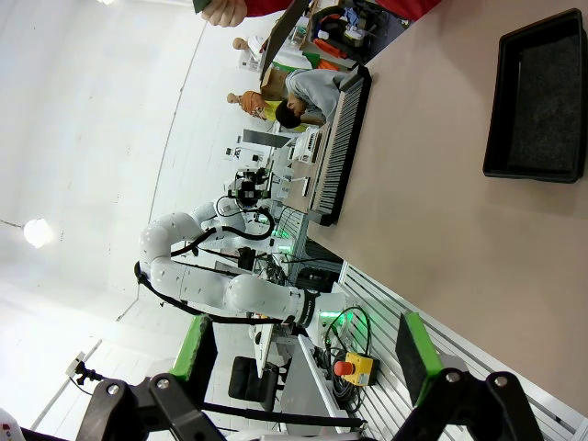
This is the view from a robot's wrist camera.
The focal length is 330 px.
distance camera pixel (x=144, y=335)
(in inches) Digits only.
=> 162.8
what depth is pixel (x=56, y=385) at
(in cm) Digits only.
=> 234.8
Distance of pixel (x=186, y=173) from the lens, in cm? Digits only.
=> 514.3
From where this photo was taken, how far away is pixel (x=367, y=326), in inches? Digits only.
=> 34.9
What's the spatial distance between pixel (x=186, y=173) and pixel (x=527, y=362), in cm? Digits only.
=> 540.0
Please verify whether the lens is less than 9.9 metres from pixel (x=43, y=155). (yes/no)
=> yes
